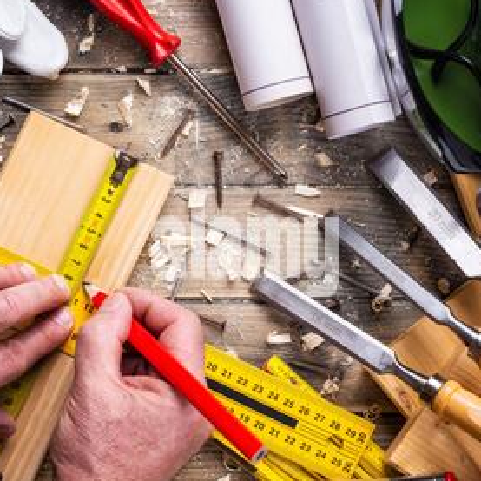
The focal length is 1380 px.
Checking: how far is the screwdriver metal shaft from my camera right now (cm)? 90.5 cm
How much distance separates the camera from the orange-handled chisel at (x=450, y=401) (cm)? 82.7 cm
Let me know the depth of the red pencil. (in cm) 80.5 cm
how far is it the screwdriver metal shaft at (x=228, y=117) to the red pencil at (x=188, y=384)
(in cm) 19.6 cm
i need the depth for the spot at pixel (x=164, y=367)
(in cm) 81.0 cm
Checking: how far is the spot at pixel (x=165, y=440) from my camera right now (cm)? 81.8 cm
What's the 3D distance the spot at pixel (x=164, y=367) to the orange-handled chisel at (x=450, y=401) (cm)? 17.3 cm
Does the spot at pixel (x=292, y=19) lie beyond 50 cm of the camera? Yep
